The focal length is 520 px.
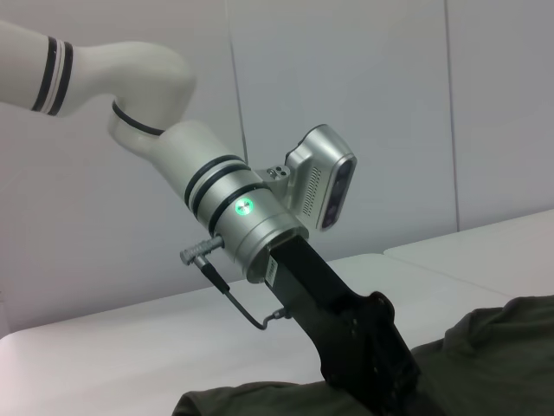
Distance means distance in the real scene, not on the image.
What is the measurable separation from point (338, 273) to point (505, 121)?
499 mm

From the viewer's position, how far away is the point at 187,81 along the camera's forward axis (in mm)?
455

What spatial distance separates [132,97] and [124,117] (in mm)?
19

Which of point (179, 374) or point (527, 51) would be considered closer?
point (179, 374)

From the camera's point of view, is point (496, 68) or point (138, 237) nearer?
point (138, 237)

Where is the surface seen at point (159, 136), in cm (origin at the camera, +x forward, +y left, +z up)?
(44.9, 10.5, 6.3)

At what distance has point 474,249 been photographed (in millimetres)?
871

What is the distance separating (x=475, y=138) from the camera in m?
1.029

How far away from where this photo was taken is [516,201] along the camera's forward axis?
42.44 inches

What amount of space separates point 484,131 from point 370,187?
0.262m

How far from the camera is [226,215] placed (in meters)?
0.407

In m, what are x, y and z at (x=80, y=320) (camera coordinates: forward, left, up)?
(0.751, 0.286, -0.156)

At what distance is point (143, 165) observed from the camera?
82.9cm

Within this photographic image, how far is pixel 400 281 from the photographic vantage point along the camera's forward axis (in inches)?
29.49

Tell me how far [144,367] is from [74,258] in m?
0.306

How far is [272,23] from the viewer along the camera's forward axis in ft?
2.879

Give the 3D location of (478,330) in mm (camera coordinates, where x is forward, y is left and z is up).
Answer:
(509, -189, -116)

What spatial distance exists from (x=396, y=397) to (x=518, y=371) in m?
0.167

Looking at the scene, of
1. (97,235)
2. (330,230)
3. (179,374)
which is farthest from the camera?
(330,230)

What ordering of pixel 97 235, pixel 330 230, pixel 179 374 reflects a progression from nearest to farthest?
pixel 179 374, pixel 97 235, pixel 330 230

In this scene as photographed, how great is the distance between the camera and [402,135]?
98.3 cm

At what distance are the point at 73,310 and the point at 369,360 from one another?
600mm

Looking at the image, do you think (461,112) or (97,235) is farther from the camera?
(461,112)
